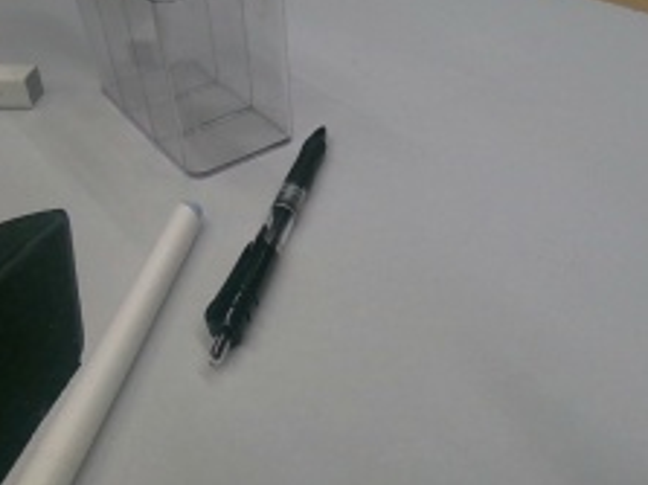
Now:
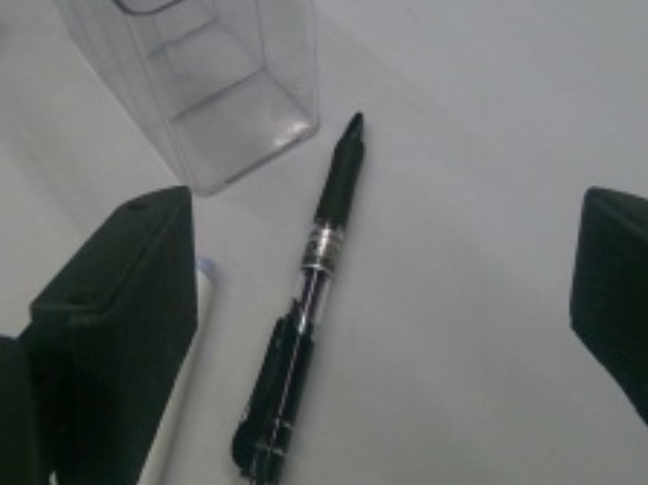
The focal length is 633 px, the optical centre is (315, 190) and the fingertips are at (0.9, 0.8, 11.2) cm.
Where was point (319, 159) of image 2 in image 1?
[291, 154]
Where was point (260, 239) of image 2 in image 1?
[240, 203]
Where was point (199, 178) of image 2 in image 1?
[195, 167]
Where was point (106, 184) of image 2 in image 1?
[119, 173]
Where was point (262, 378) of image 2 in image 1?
[233, 274]
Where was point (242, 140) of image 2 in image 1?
[230, 146]
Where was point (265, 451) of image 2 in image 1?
[232, 313]
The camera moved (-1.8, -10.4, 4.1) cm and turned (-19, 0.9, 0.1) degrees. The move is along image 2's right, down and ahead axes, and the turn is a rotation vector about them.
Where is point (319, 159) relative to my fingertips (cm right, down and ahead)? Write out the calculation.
In image 1: (291, 154)
Lens distortion: small
With the camera's turn undone = (291, 154) rotated by (19, -0.9, -0.1) degrees = (278, -69)
Parallax in y = -69 - 159 = -228 px
Pixels from centre = -69 - 190 = -259 px
Depth = (focal length * move down - pixels from centre * move ahead) / parallax = (633 * (-10.4) - (-259) * 4.1) / (-228) = (-6583.2 - (-1061.9)) / (-228) = -5521.3 / (-228) = 24.2 cm
Right of the camera = (x - centre x) * depth / focal length = (319 - 315) * 24.2 / 633 = 0.2 cm
Down from the camera = (y - centre y) * depth / focal length = (159 - 190) * 24.2 / 633 = -1.2 cm
Offset = (right, down, depth) - fingertips = (0.2, -1.2, 24.2) - (0.9, 0.8, 11.2) = (-0.7, -2.0, 13.0) cm
Between the fingers? no
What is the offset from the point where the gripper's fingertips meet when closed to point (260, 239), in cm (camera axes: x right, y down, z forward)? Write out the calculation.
In image 1: (240, 203)
Lens distortion: small
With the camera's turn undone = (240, 203) rotated by (19, -0.9, -0.1) degrees = (226, -14)
Parallax in y = -14 - 239 = -253 px
Pixels from centre = -14 - 190 = -204 px
Depth = (focal length * move down - pixels from centre * move ahead) / parallax = (633 * (-10.4) - (-204) * 4.1) / (-253) = (-6583.2 - (-836.4)) / (-253) = -5746.8 / (-253) = 22.7 cm
Right of the camera = (x - centre x) * depth / focal length = (260 - 315) * 22.7 / 633 = -2.0 cm
Down from the camera = (y - centre y) * depth / focal length = (239 - 190) * 22.7 / 633 = 1.8 cm
Offset = (right, down, depth) - fingertips = (-2.0, 1.8, 22.7) - (0.9, 0.8, 11.2) = (-2.9, 1.0, 11.5) cm
Between the fingers? no
